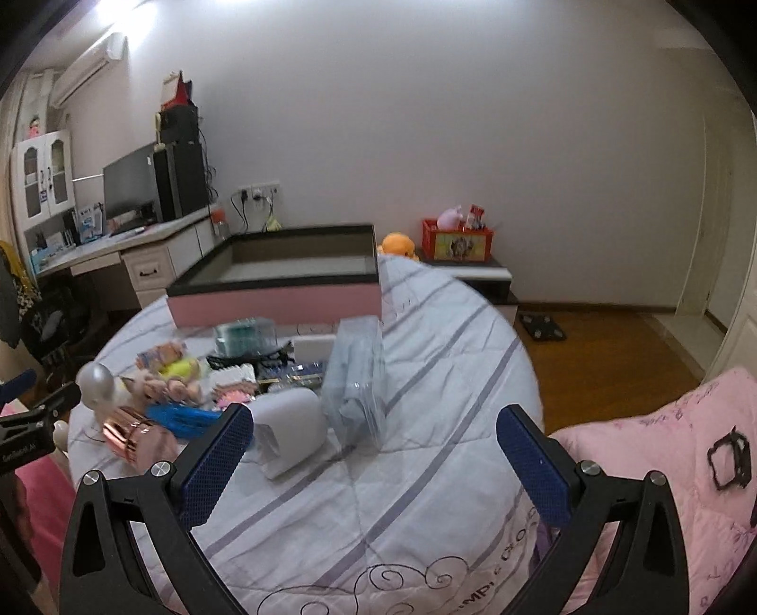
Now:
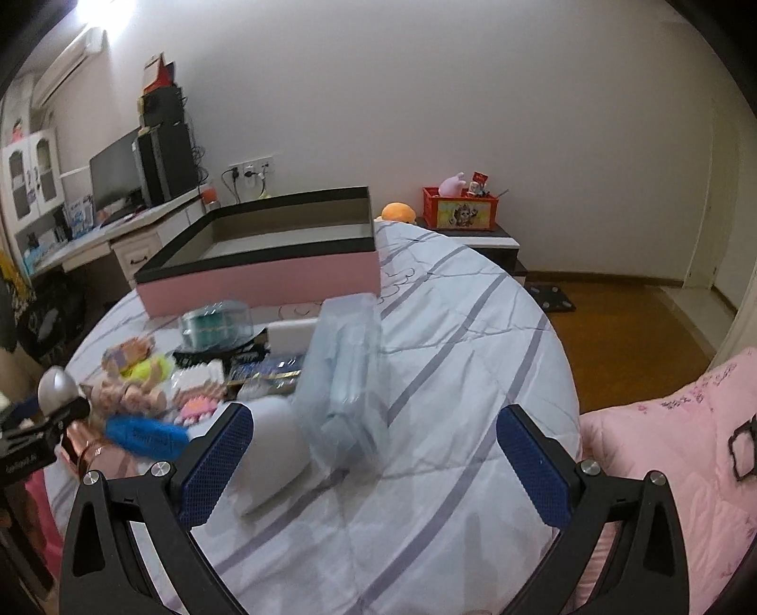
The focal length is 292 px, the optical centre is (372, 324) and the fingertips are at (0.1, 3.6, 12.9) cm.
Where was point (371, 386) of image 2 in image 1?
[374, 385]
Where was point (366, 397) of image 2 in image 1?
[373, 390]
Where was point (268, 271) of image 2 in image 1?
[284, 295]
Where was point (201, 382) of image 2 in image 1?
[236, 379]
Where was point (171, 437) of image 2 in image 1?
[212, 421]
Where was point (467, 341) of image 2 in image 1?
[449, 357]
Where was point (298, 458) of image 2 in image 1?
[319, 434]
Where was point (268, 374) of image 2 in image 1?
[293, 376]
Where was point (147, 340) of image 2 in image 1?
[180, 345]
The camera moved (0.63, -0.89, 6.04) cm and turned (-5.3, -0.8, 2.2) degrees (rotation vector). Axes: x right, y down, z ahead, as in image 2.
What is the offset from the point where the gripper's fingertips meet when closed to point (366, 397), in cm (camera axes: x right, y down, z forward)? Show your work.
In image 1: (373, 390)
Lens distortion: small
With the camera's turn undone = (373, 390) rotated by (5.3, 0.8, -2.2) degrees = (379, 362)
Shift in y = 362 − 397 = -35 px
Pixels from centre = 362 − 324 = 38 px
Depth = (focal length × move down − pixels from centre × move ahead) / shift = (292 × (-0.89) − 38 × 6.04) / (-35) = (-259.88 − 229.52) / (-35) = -489.4 / (-35) = 14.0 cm
Right of the camera = (x − centre x) × depth / focal length = (366 − 372) × 14.0 / 292 = -0.3 cm
Down from the camera = (y − centre y) × depth / focal length = (397 − 324) × 14.0 / 292 = 3.5 cm
Offset = (right, down, depth) − fingertips = (-0.3, 3.5, 14.0) − (0.1, 3.6, 12.9) = (-0.4, -0.1, 1.1) cm
Between the fingers? maybe
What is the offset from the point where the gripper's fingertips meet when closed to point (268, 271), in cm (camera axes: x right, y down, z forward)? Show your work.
In image 1: (284, 295)
Lens distortion: too large to triangulate
Depth ≈ 25.3 cm
Right of the camera ≈ -9.6 cm
Down from the camera ≈ -4.9 cm
Offset = (right, down, depth) − fingertips = (-9.6, -4.9, 25.3) − (0.1, 3.6, 12.9) = (-9.7, -8.5, 12.4) cm
Between the fingers? no
